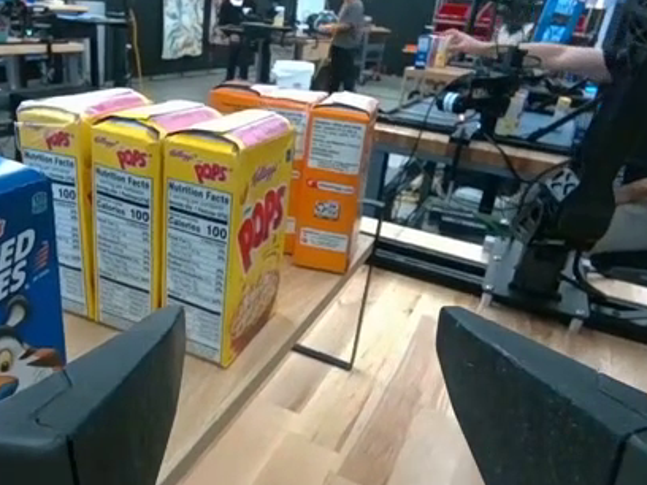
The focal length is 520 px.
**Is the end yellow box @ <54, 119> farther from the gripper's fingertips than 6 inches, taking the shortest straight path?**
yes

**quick one: does the orange box @ <343, 116> have to move left or right to line up with the gripper?**
left

**Can you tell me whether the gripper should move up or down in the image to get away from the orange box @ <343, 116>?**
down

